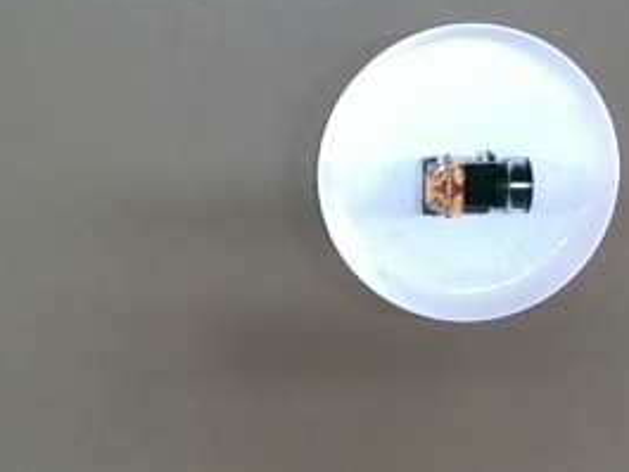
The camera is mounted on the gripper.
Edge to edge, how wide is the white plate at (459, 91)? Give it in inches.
About 7 inches.
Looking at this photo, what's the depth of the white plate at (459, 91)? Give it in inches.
About 22 inches.
